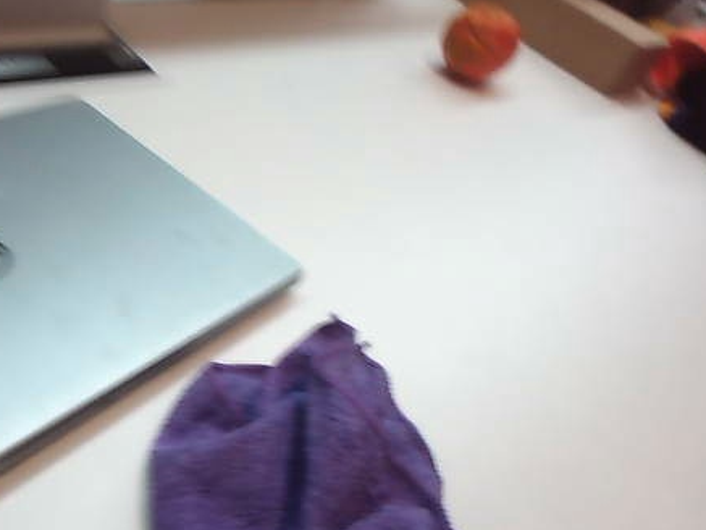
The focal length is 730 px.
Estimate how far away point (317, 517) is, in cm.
31.2
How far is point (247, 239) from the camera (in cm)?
47.3
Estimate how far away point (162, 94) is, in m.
0.626
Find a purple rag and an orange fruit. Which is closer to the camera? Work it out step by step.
Purple rag: pixel (298, 514), depth ≈ 32.0 cm
Orange fruit: pixel (482, 37), depth ≈ 74.9 cm
Comparison: 32.0 < 74.9
Closer: purple rag
